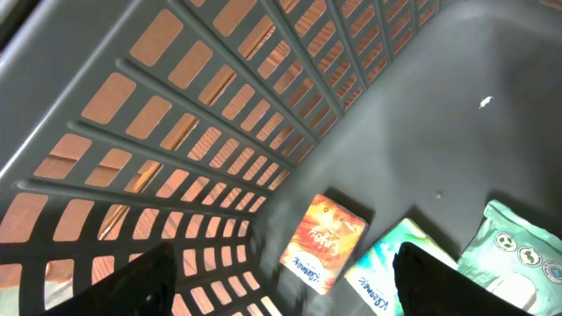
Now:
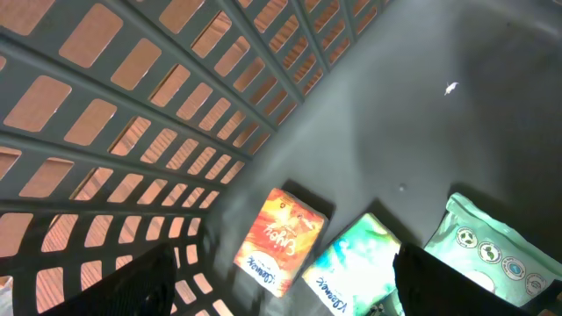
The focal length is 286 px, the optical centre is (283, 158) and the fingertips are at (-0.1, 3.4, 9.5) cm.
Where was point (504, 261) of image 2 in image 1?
[545, 264]
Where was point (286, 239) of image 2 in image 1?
[330, 240]
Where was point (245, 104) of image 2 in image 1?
[294, 118]
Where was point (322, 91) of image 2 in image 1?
[360, 107]
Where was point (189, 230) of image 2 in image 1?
[239, 231]
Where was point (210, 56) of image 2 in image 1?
[271, 76]
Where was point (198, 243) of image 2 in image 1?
[247, 244]
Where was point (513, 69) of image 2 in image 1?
[550, 83]
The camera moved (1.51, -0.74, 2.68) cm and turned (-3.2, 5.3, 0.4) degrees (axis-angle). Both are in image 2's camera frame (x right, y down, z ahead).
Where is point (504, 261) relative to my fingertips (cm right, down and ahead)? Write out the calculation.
In image 1: (545, 264)
Lens distortion: small
With the camera's turn undone = (545, 264) rotated by (3.2, -5.3, -0.4) degrees = (497, 238)
Shift in y = 238 - 261 = -23 px
Pixels from centre = 238 - 158 = 80 px
Depth = (focal length * move down - pixels from centre * move ahead) / shift = (286 * (-0.74) - 80 * 2.68) / (-23) = (-211.64 - 214.4) / (-23) = -426.04 / (-23) = 18.5 cm
Right of the camera ~ 14.5 cm
Down from the camera ~ 6.7 cm
From the fingertips = (right, down, depth) - fingertips = (14.5, 6.7, 18.5) - (-0.1, 3.4, 9.5) = (14.6, 3.3, 9.0) cm
Between the fingers? no
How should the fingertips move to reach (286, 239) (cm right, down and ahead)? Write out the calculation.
In image 1: (330, 240)
Lens distortion: small
With the camera's turn undone = (330, 240) rotated by (3.2, -5.3, -0.4) degrees = (303, 222)
Shift in x = 303 - 286 = 17 px
Pixels from centre = 303 - 283 = 20 px
Depth = (focal length * move right - pixels from centre * move ahead) / shift = (286 * 1.51 - 20 * 2.68) / 17 = (431.86 - 53.6) / 17 = 378.26 / 17 = 22.3 cm
Right of the camera = (x - centre x) * depth / focal length = (286 - 283) * 22.3 / 286 = 0.2 cm
Down from the camera = (y - centre y) * depth / focal length = (239 - 158) * 22.3 / 286 = 6.3 cm
From the fingertips = (right, down, depth) - fingertips = (0.2, 6.3, 22.3) - (-0.1, 3.4, 9.5) = (0.3, 2.9, 12.8) cm
Between the fingers? no
